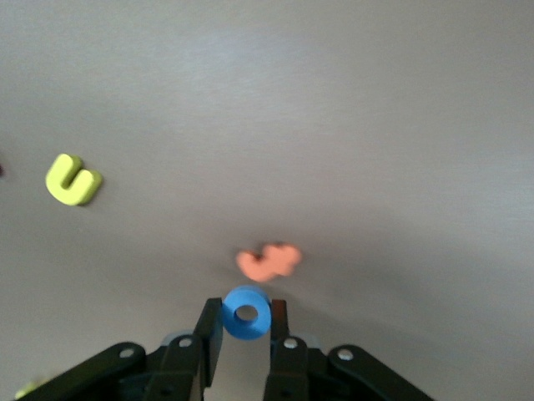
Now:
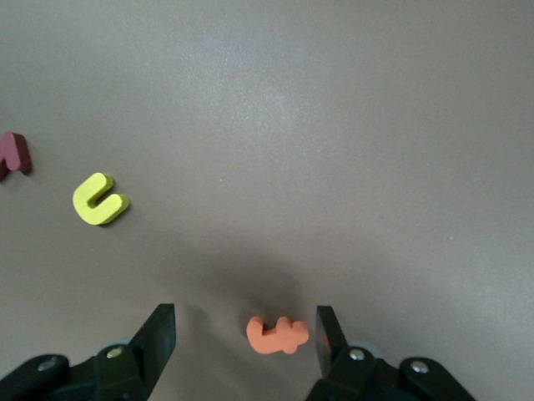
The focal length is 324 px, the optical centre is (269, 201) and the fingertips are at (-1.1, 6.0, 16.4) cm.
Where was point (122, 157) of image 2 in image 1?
[82, 135]
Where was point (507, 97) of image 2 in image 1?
out of view
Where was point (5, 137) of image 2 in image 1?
out of view
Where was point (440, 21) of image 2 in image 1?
out of view
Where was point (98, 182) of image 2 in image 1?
[65, 163]
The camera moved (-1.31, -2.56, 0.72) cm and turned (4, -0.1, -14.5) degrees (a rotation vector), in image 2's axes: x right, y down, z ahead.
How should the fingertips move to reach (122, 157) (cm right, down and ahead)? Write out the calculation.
In image 1: (82, 135)
Lens distortion: small
Corrected for the turn = (82, 135) rotated by (-4, 0.1, 14.5) degrees = (105, 114)
Shift in y = 114 - 157 = -43 px
Pixels from centre = 114 - 201 = -87 px
Depth = (focal length · move down - pixels from centre · move ahead) / shift = (324 · (-2.56) - (-87) · 0.72) / (-43) = (-829.44 - (-62.64)) / (-43) = -766.8 / (-43) = 17.8 cm
Right of the camera = (x - centre x) · depth / focal length = (122 - 269) · 17.8 / 324 = -8.1 cm
Down from the camera = (y - centre y) · depth / focal length = (157 - 201) · 17.8 / 324 = -2.4 cm
From the fingertips = (right, down, depth) - fingertips = (-8.1, -2.4, 17.8) - (-1.1, 6.0, 16.4) = (-7.0, -8.4, 1.4) cm
Is that point where the fingertips would close? no
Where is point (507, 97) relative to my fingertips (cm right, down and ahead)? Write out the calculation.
In image 1: out of view, so can't triangulate
Depth ≈ 16.2 cm
Right of the camera ≈ 12.1 cm
Down from the camera ≈ -5.3 cm
From the fingertips = (right, down, depth) - fingertips = (12.1, -5.3, 16.2) - (-1.1, 6.0, 16.4) = (13.2, -11.3, -0.2) cm
Is that point where the fingertips would close? no
